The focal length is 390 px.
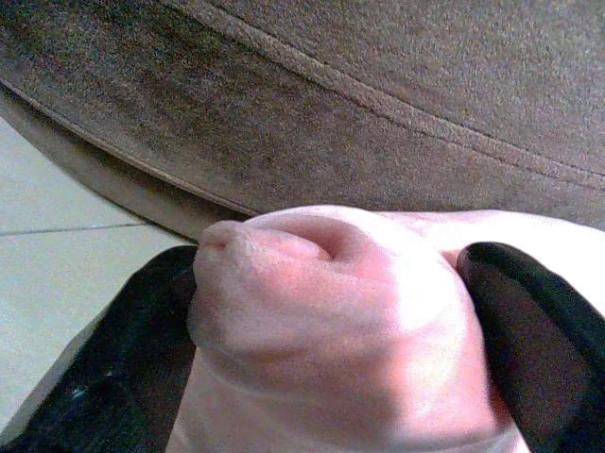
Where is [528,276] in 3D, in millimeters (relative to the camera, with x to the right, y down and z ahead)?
(43, 10, 76)

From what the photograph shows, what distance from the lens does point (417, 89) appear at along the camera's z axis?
12.4 cm

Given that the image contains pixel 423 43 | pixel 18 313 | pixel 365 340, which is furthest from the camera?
pixel 18 313

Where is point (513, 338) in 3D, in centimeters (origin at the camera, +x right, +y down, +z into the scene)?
(4.1, 2.2, 7.6)

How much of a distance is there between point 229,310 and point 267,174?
105 millimetres

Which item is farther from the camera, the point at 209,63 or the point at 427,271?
the point at 209,63

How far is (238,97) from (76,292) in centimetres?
31.2

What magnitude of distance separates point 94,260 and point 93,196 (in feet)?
0.223

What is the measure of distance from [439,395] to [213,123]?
0.412 feet

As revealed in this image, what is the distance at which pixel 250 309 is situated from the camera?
70 millimetres

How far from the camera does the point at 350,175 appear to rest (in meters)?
0.153

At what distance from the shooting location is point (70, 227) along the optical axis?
1.236ft

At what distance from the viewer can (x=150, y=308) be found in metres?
0.067

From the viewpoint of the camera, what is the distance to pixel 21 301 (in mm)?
345

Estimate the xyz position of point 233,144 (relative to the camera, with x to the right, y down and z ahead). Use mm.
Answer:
(-30, -33, 161)

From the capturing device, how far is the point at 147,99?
0.516 ft

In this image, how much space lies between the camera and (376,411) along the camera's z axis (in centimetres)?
6.9

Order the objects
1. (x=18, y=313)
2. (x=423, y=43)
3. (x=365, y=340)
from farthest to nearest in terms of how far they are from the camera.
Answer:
(x=18, y=313)
(x=423, y=43)
(x=365, y=340)

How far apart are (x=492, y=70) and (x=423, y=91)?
0.068 ft

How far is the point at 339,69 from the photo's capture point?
4.74 inches

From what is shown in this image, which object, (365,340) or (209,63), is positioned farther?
(209,63)

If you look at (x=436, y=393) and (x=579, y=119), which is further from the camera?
(x=579, y=119)

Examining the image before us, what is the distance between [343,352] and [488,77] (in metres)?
0.101
